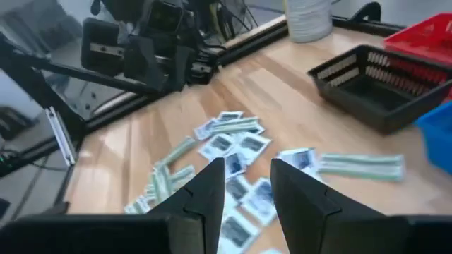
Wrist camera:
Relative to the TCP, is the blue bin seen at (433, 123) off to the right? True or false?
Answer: true
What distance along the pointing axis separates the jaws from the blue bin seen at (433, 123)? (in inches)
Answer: Estimated 4.9 in.
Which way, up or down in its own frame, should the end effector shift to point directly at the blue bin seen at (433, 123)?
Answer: Move the gripper down.
